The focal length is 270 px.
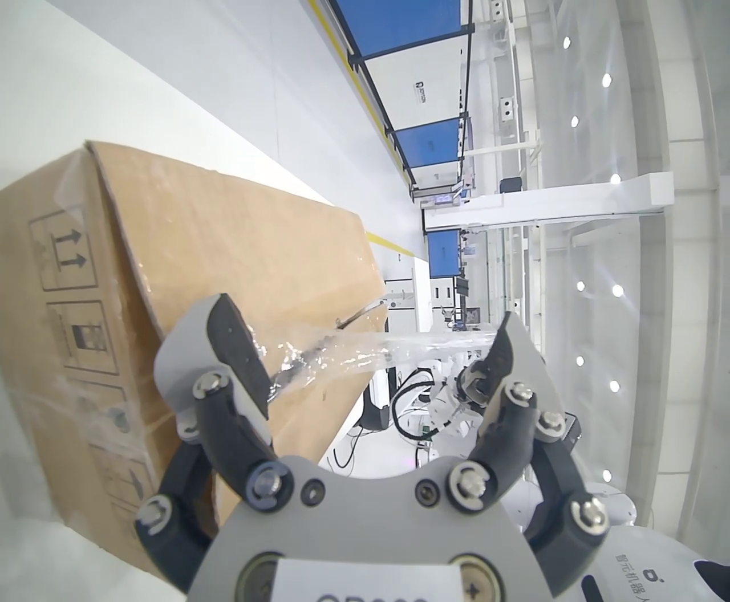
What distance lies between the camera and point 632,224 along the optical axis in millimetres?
5009

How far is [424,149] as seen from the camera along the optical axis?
13.907ft

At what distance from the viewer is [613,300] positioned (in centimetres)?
523.9

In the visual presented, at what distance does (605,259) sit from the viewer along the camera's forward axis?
5.372 metres

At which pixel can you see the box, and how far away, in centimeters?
(228, 240), 14.3 centimeters

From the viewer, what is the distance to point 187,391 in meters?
0.079

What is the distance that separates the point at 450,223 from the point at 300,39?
5.462 metres

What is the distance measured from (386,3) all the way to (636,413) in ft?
24.430

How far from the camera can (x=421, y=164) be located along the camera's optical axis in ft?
15.551

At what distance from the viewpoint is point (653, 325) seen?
475.2 centimetres

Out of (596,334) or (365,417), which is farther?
(596,334)

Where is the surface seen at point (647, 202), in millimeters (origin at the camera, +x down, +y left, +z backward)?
(-1796, -4970, -4551)

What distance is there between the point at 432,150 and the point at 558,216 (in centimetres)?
321.1

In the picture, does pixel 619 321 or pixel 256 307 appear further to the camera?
pixel 619 321

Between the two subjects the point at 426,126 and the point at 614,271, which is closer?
the point at 426,126

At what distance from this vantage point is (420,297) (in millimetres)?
1761

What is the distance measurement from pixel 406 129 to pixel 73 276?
4272 mm

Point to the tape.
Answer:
(365, 348)

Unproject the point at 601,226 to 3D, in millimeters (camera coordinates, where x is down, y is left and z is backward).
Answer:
(-1573, -4799, -5456)
